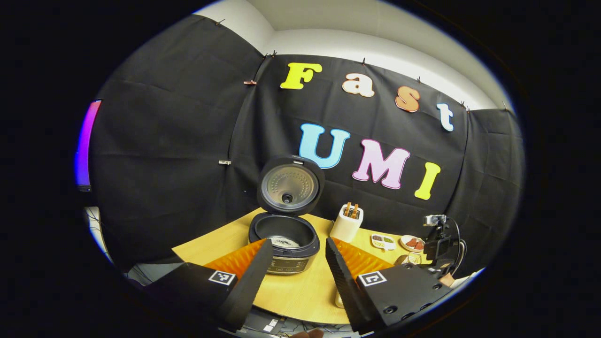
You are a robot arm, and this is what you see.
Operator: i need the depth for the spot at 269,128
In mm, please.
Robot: 1044mm
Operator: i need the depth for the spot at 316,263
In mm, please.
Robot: 487mm
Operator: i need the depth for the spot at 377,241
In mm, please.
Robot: 675mm
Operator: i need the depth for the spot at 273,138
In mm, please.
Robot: 1050mm
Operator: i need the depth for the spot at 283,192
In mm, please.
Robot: 553mm
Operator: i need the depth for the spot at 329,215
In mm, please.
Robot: 1020mm
